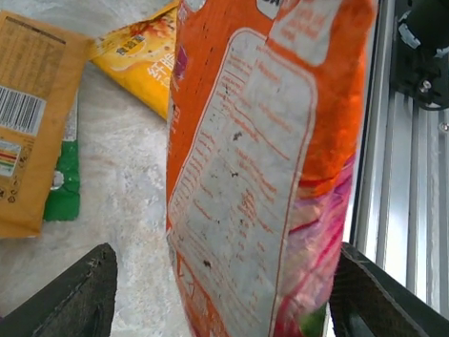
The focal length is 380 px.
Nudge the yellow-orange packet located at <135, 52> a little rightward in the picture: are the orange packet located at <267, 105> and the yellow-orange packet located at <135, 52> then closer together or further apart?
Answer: closer together
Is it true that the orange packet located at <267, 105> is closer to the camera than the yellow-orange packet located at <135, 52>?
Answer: yes
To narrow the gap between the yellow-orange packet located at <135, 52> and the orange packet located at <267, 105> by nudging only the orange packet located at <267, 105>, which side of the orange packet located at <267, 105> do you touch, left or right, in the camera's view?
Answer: right
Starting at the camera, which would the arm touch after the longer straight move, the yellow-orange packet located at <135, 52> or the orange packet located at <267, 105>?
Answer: the yellow-orange packet
